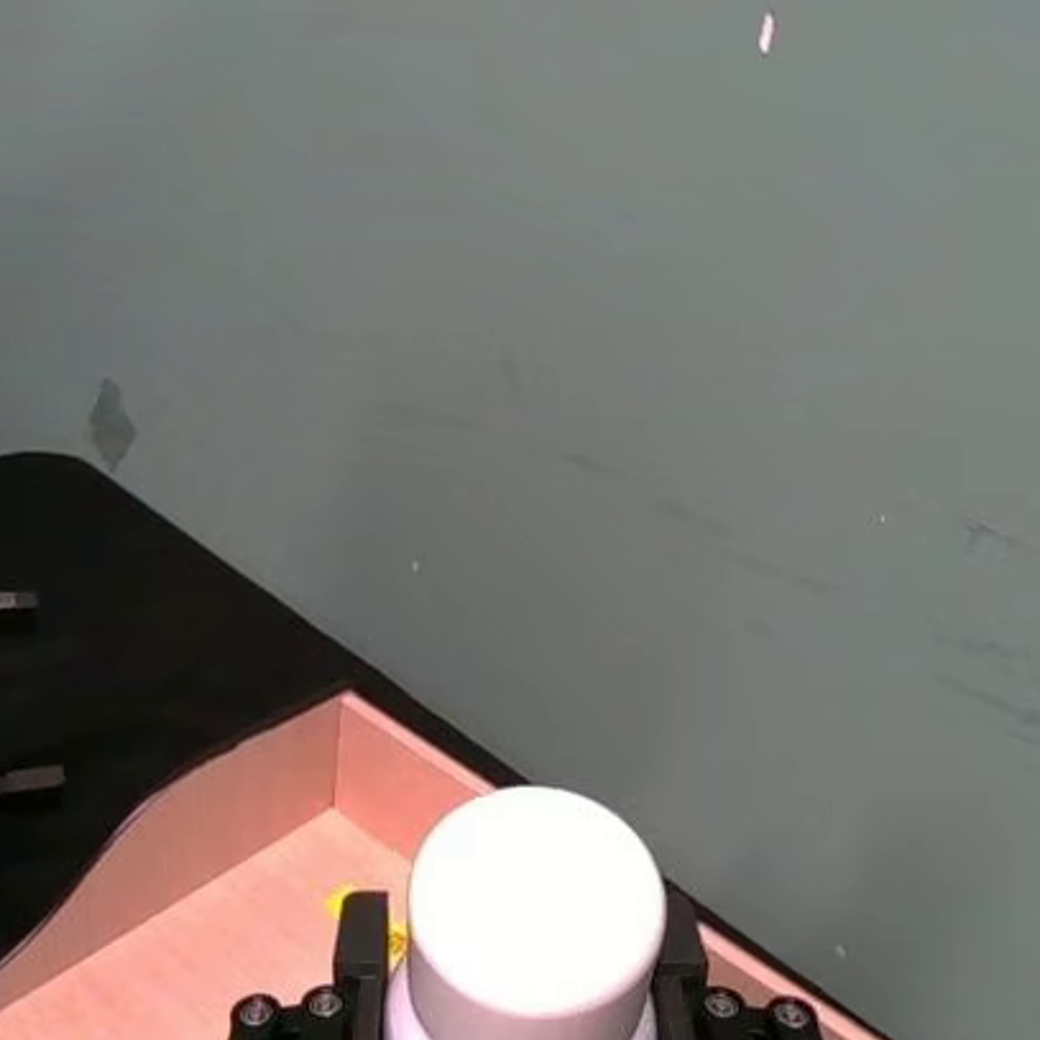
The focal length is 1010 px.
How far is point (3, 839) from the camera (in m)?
0.47
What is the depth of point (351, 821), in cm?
38.5
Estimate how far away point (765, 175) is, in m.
0.37
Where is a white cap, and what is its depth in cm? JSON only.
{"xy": [535, 893], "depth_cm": 13.3}
